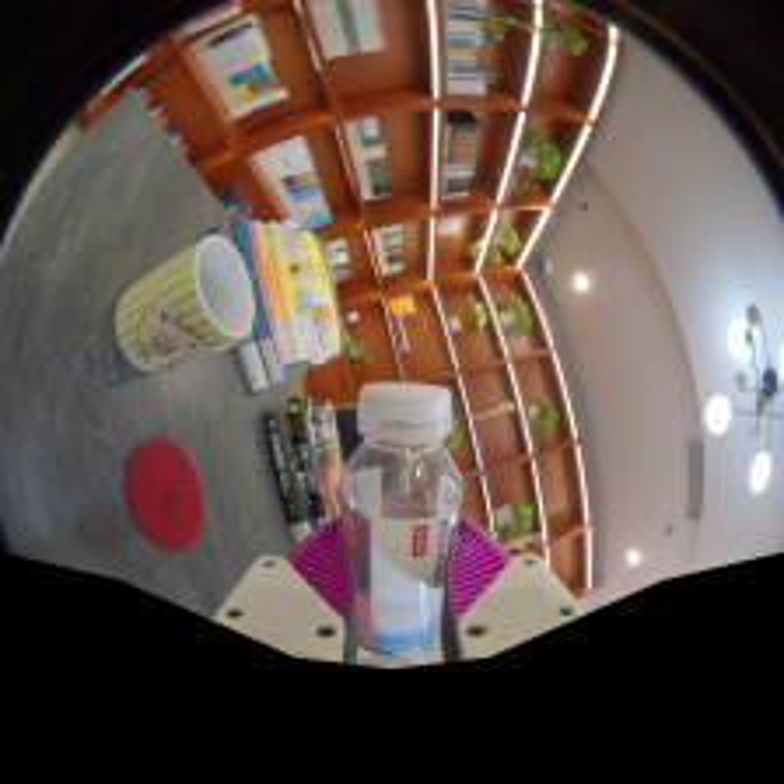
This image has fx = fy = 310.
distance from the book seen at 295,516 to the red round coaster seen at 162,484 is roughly 220 millimetres
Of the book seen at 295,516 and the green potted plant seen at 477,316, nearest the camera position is the book.
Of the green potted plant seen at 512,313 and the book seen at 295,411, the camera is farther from the green potted plant.
